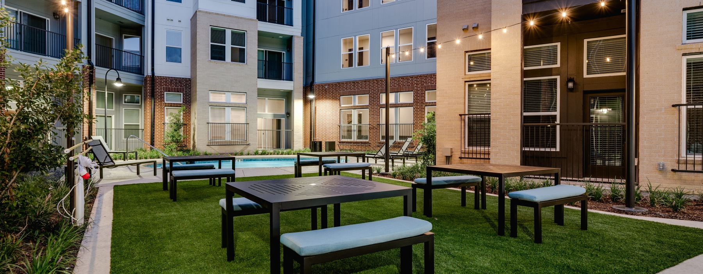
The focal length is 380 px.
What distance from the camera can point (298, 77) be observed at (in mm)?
20094

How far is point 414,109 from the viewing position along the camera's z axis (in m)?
17.8

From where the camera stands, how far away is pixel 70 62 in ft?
11.7

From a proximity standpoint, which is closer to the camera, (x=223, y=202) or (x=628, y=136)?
(x=223, y=202)

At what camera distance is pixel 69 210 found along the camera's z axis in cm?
435

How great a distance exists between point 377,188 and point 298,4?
18.7 metres

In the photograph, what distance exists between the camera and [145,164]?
12.6 meters

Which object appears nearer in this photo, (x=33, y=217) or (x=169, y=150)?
(x=33, y=217)

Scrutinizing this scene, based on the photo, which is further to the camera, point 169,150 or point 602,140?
point 169,150

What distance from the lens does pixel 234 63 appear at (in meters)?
17.7

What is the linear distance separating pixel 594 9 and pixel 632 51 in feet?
8.98

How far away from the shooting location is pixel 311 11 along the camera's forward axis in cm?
2130

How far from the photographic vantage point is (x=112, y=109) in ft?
58.3

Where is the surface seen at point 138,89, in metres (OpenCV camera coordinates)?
(-10.41, -2.30, 18.38)

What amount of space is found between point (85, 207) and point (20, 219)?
189cm

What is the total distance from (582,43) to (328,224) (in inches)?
296

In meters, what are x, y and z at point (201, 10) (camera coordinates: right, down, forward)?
(-6.75, -5.69, 16.94)

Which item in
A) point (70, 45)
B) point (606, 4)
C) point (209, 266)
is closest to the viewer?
point (209, 266)

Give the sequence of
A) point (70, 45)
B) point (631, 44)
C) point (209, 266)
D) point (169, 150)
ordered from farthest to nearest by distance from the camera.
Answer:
point (169, 150), point (631, 44), point (70, 45), point (209, 266)

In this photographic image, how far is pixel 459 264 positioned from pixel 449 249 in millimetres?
401

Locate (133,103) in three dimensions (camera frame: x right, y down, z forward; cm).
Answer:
(-1061, -161, 1831)

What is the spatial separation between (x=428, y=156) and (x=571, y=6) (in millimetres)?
4599

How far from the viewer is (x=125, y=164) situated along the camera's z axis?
8.38m
